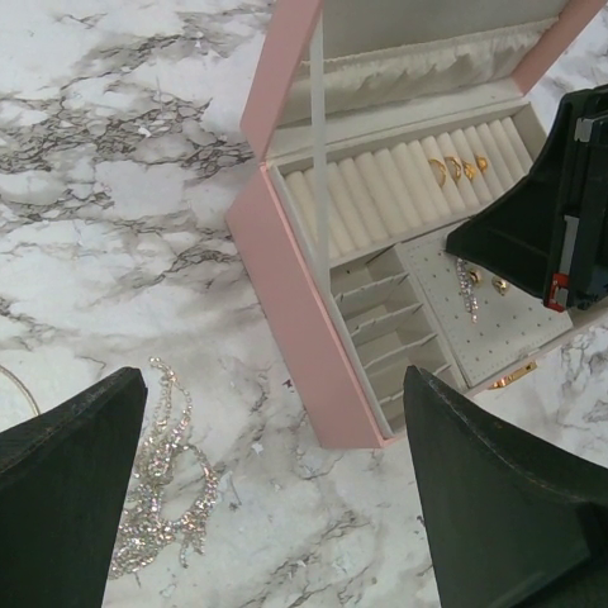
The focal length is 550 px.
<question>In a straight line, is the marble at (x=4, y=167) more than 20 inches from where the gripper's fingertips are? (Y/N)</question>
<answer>N</answer>
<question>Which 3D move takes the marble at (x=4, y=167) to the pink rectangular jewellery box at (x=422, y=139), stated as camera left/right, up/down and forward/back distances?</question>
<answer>Right by 10 inches, up by 1 inch and forward by 2 inches</answer>
